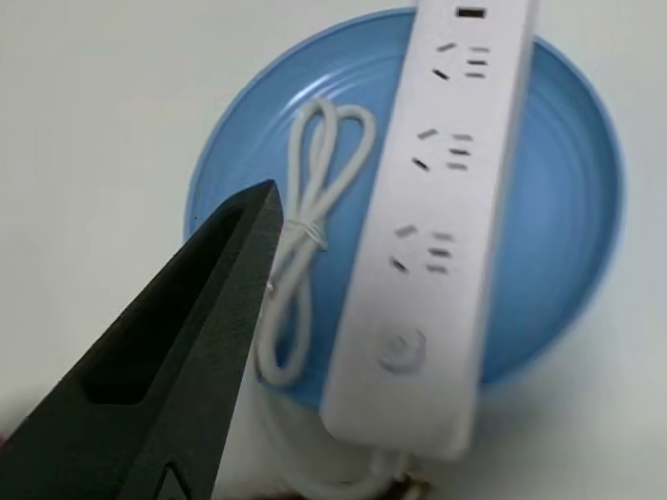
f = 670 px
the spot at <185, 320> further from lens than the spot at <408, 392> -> No.
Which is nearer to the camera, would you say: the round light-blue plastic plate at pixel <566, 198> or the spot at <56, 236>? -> round light-blue plastic plate at pixel <566, 198>
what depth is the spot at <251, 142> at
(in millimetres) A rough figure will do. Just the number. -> 348
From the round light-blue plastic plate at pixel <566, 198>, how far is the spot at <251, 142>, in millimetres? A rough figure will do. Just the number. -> 159
